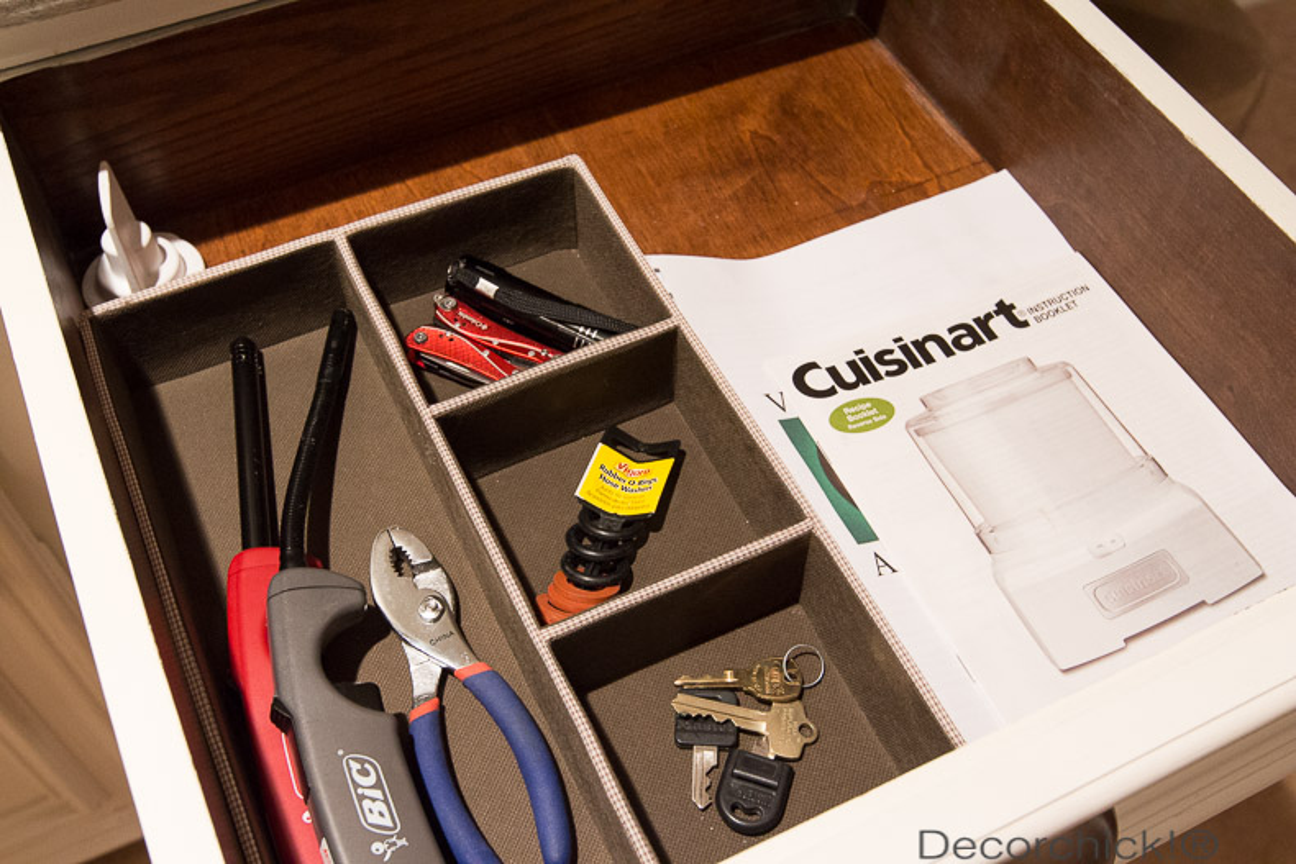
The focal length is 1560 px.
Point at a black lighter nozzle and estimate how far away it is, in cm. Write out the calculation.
Position in the image: (315, 436)
Edges: (282, 568), (345, 312)
Span in the image = √((345 - 282)² + (568 - 312)²) = 264 px
Physical span ≈ 10.6 cm
Depth = focal length · physical span / span in the image = 1560 · 10.6 / 264 = 62.6 cm
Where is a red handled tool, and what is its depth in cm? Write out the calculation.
Position in the image: (471, 345)
Edges: (407, 335), (560, 356)
Span in the image = √((560 - 407)² + (356 - 335)²) = 154 px
Physical span ≈ 6.5 cm
Depth = focal length · physical span / span in the image = 1560 · 6.5 / 154 = 65.8 cm
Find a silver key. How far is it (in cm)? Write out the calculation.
Position in the image: (768, 723)
Edges: (671, 700), (817, 738)
Span in the image = √((817 - 671)² + (738 - 700)²) = 151 px
Physical span ≈ 5.6 cm
Depth = focal length · physical span / span in the image = 1560 · 5.6 / 151 = 57.9 cm
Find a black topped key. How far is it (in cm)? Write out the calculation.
Position in the image: (706, 743)
Edges: (698, 807), (712, 691)
Span in the image = √((712 - 698)² + (807 - 691)²) = 117 px
Physical span ≈ 4.4 cm
Depth = focal length · physical span / span in the image = 1560 · 4.4 / 117 = 58.7 cm
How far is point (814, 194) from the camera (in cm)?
72.2
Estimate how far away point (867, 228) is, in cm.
70.6
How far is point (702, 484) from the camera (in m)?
0.642
